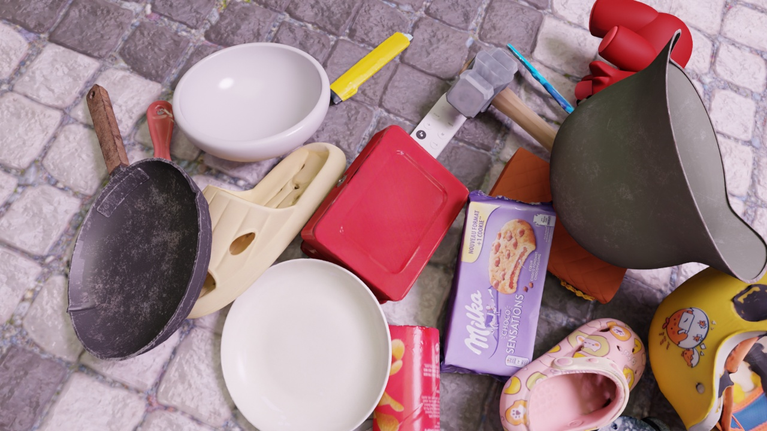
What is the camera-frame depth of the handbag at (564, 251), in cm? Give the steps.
Opposite edges: (506, 163), (612, 298)
True size across the line of sight ≈ 20.2 cm
Size in pixels = √((612 − 506)² + (298 − 163)²) = 172 px
Focal length ≈ 550 px
Depth = focal length × true size ÷ size in pixels = 550 × 20.2 ÷ 172 = 64.6 cm
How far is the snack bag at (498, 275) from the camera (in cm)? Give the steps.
Opposite edges: (514, 200), (485, 374)
True size across the line of sight ≈ 19.0 cm
Size in pixels = √((514 − 485)² + (374 − 200)²) = 176 px
Depth = focal length × true size ÷ size in pixels = 550 × 19.0 ÷ 176 = 59.4 cm
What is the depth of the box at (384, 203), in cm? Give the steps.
Opposite edges: (404, 130), (310, 257)
True size across the line of sight ≈ 17.3 cm
Size in pixels = √((404 − 310)² + (257 − 130)²) = 158 px
Depth = focal length × true size ÷ size in pixels = 550 × 17.3 ÷ 158 = 60.2 cm
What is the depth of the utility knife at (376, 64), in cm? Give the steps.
Opposite edges: (330, 100), (408, 33)
True size across the line of sight ≈ 13.4 cm
Size in pixels = √((408 − 330)² + (100 − 33)²) = 103 px
Depth = focal length × true size ÷ size in pixels = 550 × 13.4 ÷ 103 = 71.6 cm
